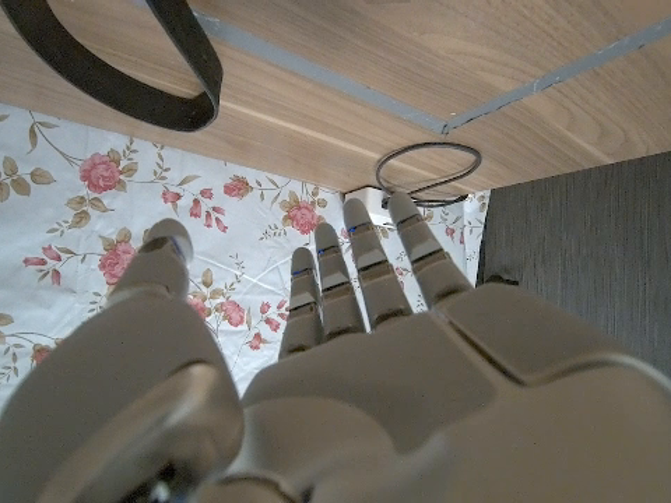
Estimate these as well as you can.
Q: What distance is pixel 656,254 from the camera at? Round it.
A: 1.31 m
Q: What distance is pixel 568,280 from the camera at? Round it.
A: 1.49 m
Q: What distance is pixel 193,111 from the camera at? Round it.
A: 0.31 m
Q: What distance is pixel 196,102 from the camera at? Round it.
A: 0.31 m
